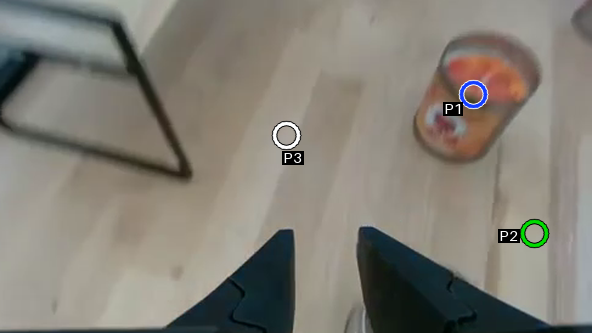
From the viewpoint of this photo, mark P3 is 15.2 inches away.
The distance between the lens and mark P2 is 13.4 inches.
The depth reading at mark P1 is 11.9 inches.
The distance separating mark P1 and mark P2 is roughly 5.4 inches.
